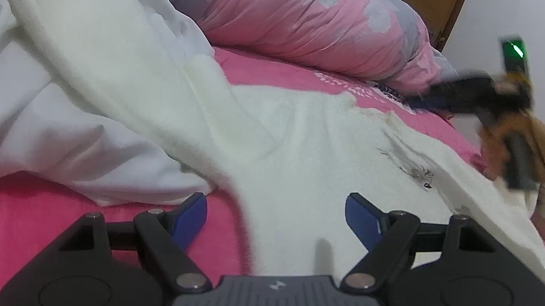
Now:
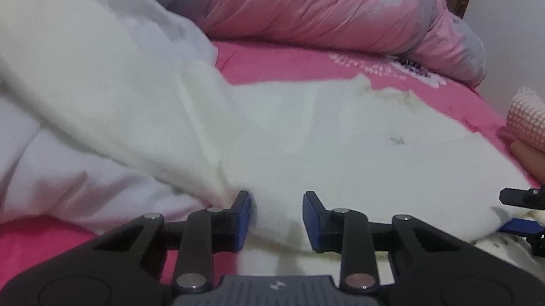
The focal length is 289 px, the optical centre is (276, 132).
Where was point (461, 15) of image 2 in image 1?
[439, 50]
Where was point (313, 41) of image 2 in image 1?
[301, 58]
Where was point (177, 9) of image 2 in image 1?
[178, 8]
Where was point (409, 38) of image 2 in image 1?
[391, 65]
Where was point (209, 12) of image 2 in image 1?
[208, 16]
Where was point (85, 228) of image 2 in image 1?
[84, 195]
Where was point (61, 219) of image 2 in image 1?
[58, 182]
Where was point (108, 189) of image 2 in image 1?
[120, 152]
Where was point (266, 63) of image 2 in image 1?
[258, 71]
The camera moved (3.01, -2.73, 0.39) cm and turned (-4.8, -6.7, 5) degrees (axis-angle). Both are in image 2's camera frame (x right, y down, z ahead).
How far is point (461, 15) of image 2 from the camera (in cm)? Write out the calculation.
Same point in image 1: (439, 50)
Lens distortion: too large to triangulate
Depth ≈ 161.7 cm
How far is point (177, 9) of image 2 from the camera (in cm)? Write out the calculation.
Same point in image 1: (178, 8)
Lens distortion: too large to triangulate
Depth ≈ 41.7 cm
